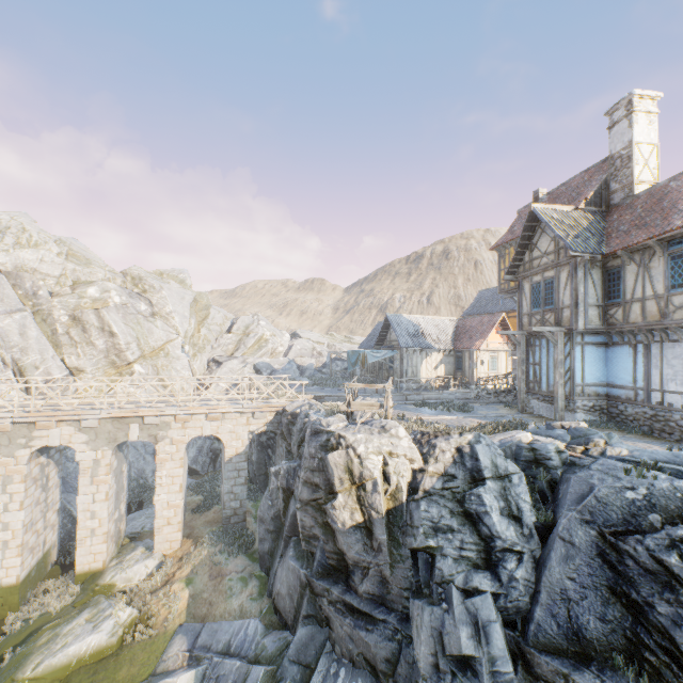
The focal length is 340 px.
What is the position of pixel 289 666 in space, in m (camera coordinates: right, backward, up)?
(-1.54, -10.18, -9.69)

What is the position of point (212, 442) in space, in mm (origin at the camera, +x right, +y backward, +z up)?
(-10638, -28250, -8343)

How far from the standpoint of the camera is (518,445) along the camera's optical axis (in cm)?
1031

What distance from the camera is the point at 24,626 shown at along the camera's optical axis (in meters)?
12.7

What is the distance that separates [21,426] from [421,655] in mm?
16856

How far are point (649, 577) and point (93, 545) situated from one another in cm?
1938

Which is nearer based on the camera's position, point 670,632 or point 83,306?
point 670,632

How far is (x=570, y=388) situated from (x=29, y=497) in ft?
77.6

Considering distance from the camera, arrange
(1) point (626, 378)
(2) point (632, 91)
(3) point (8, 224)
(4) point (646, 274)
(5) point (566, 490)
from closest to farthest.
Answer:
(5) point (566, 490)
(4) point (646, 274)
(1) point (626, 378)
(2) point (632, 91)
(3) point (8, 224)

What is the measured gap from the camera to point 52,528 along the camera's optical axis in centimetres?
1697

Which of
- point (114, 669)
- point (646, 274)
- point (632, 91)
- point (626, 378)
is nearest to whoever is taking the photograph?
point (114, 669)

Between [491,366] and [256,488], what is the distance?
20754 mm

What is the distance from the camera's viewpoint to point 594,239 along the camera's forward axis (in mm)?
14570

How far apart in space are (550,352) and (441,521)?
10.9 m

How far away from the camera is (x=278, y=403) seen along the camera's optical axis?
1778cm

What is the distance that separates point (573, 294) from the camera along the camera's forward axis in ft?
47.2

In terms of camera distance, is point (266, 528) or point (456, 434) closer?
point (456, 434)

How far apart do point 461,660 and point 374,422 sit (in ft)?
20.1

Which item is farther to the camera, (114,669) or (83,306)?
(83,306)

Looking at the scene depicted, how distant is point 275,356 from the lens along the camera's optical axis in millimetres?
38844

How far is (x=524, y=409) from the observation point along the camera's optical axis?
1722 cm

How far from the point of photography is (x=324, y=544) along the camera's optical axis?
1098 cm

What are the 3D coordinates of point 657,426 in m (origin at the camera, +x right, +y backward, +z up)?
(11.43, -12.34, -3.06)
